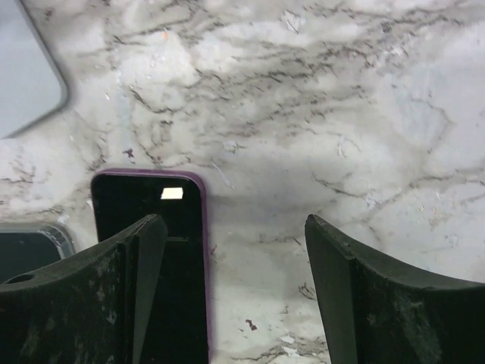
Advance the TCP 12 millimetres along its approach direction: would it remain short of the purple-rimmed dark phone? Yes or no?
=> yes
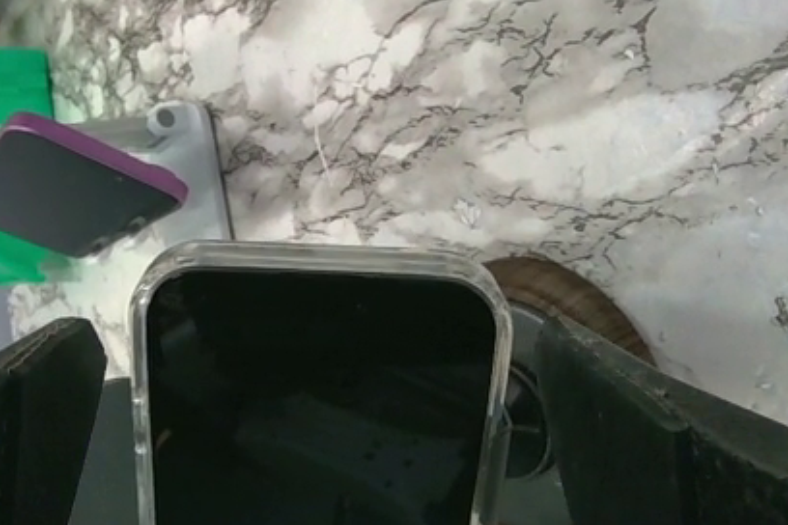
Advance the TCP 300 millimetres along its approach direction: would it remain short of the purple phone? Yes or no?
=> no
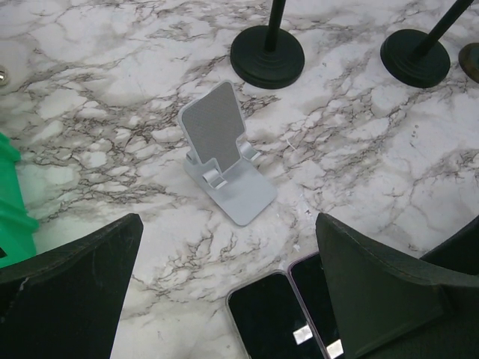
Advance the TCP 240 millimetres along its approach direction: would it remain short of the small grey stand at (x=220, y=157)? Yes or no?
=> no
